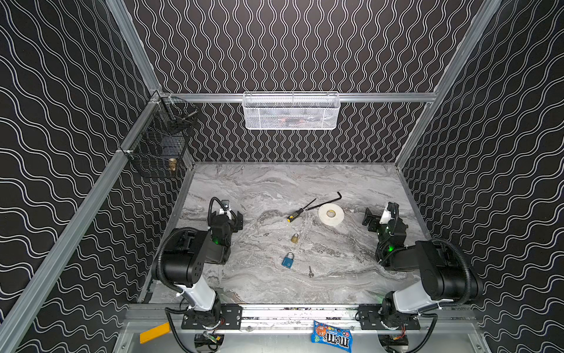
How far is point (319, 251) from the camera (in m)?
0.908
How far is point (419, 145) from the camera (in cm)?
108.3
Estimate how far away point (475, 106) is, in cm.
76.1
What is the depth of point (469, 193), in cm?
77.9
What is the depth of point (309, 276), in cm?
84.6
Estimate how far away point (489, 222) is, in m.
0.697
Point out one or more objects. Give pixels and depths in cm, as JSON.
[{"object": "black hex key", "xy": [338, 193], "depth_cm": 109.6}]
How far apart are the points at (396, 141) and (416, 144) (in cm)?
9.1
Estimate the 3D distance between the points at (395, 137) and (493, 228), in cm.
59.5
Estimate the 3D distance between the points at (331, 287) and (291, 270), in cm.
16.2
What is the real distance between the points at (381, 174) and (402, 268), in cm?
64.2
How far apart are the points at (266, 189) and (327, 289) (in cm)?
53.8
